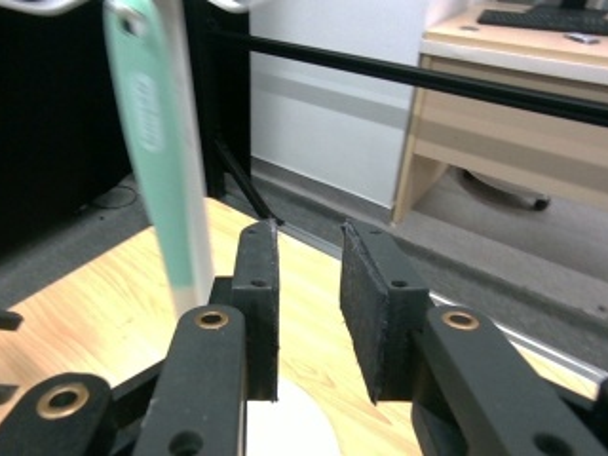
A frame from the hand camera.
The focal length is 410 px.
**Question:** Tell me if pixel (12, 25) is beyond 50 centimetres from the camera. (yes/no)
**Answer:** Yes.

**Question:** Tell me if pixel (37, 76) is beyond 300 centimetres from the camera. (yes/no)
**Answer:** No.

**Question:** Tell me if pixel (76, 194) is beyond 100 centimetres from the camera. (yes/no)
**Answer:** Yes.

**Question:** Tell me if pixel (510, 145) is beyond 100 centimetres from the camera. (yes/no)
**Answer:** Yes.

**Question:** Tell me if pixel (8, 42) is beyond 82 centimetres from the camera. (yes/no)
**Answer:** Yes.

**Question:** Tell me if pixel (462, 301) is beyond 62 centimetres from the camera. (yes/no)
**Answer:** Yes.

